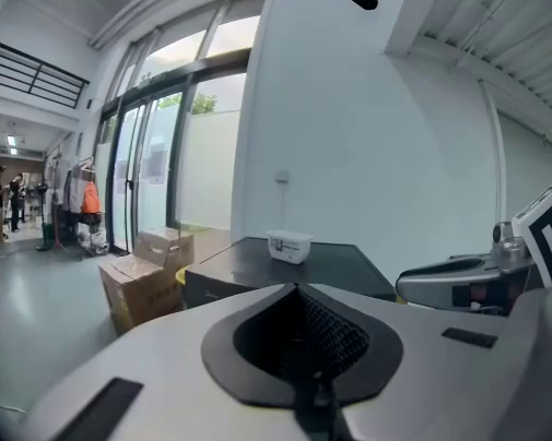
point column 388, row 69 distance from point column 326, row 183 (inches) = 44.7
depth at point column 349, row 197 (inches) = 41.4
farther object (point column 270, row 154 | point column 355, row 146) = point column 270, row 154
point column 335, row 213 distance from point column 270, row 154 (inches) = 25.0
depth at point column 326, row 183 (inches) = 42.6
